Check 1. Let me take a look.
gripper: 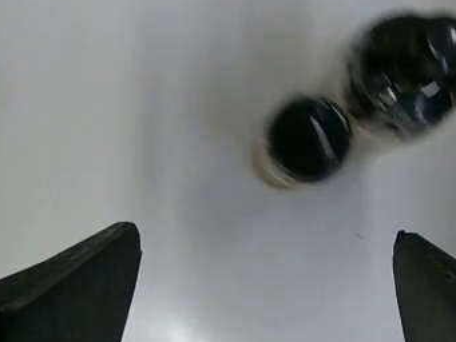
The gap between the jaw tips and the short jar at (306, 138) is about 92 mm.
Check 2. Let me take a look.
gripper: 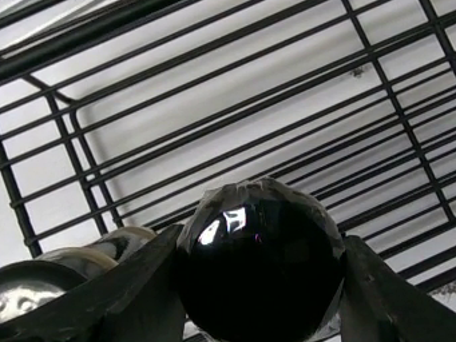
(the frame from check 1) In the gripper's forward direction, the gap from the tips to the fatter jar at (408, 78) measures 96 mm.
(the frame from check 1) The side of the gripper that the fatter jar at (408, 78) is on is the right.
